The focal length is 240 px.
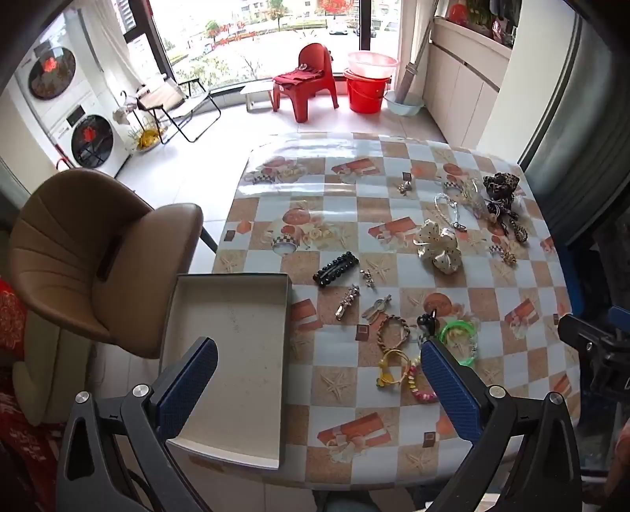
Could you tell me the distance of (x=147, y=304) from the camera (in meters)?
0.525

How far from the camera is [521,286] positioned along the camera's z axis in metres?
0.362

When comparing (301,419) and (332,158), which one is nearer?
(301,419)

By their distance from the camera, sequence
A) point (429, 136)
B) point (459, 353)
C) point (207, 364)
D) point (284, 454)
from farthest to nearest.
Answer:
point (429, 136), point (459, 353), point (284, 454), point (207, 364)

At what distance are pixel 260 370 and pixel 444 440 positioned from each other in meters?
0.308

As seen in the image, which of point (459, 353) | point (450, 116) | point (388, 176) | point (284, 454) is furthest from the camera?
point (450, 116)

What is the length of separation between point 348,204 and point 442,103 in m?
1.437

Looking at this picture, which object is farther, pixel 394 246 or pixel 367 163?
pixel 367 163

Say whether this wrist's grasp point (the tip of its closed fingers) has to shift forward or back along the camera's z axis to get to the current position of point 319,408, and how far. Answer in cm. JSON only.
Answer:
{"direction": "forward", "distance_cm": 18.0}

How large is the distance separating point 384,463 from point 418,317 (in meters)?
0.236

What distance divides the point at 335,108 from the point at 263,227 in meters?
1.661

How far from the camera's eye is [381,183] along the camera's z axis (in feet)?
1.578

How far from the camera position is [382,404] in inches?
12.07

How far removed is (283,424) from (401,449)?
0.178 m

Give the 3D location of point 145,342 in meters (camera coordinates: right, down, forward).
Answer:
(-0.437, 0.185, 0.482)

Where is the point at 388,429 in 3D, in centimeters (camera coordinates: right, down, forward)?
(10.3, 23.4, 28.8)

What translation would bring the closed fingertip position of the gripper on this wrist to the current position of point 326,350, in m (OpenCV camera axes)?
(0.012, 0.086, 0.218)

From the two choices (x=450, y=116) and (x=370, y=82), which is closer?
(x=450, y=116)

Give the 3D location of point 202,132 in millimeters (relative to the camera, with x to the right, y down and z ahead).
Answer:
(-949, -1128, 1610)

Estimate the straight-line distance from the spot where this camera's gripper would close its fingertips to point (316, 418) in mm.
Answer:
250

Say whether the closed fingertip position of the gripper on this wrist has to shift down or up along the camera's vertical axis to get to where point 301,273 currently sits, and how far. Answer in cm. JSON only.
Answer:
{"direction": "up", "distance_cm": 2.7}

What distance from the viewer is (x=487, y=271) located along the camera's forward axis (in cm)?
38.3

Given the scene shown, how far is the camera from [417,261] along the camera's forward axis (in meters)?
0.402

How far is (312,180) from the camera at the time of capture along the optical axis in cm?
49.6

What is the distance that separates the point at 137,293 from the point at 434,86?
2.038 meters

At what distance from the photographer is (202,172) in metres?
1.383

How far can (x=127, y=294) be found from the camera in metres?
0.542
